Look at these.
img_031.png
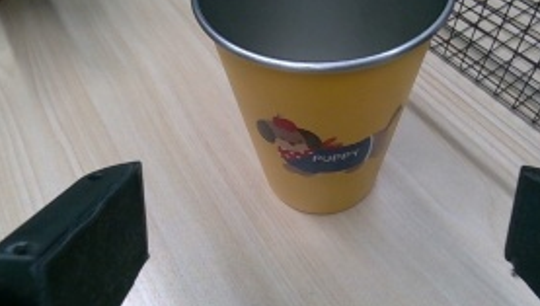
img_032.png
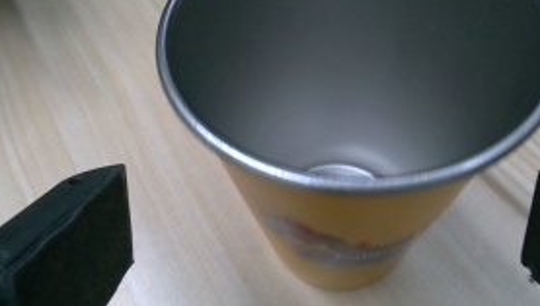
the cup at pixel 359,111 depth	16.5 cm
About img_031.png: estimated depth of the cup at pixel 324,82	12.0 cm
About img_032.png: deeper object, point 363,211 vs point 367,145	Point 367,145
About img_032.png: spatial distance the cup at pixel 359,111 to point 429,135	3.0 cm
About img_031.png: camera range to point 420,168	22.2 cm
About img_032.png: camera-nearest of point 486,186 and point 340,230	Point 340,230
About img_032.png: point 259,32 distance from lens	13.0 cm
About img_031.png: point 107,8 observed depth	32.7 cm
